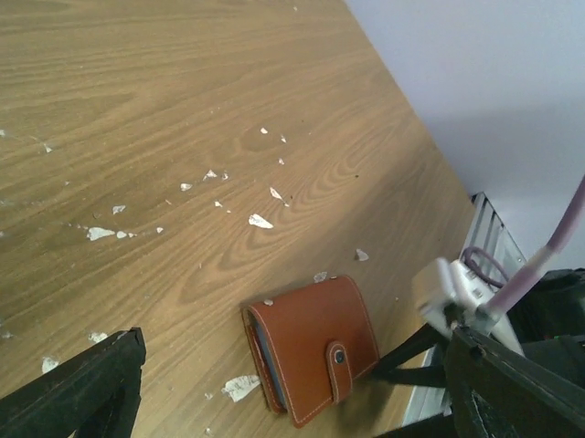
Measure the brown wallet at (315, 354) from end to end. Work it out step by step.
Actual span ≈ 8.0 cm
Endpoints: (294, 290), (332, 403)
Apparent span = √((332 − 294)² + (403 − 290)²) = 119 px
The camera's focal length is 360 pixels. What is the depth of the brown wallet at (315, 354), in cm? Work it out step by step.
Depth = focal length × actual span / apparent span = 360 × 8.0 / 119 = 24.2 cm
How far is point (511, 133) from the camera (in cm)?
57.1
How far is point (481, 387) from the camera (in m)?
0.077
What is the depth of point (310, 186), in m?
0.336
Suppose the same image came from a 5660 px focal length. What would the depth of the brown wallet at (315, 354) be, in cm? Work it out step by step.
Depth = focal length × actual span / apparent span = 5660 × 8.0 / 119 = 380.5 cm
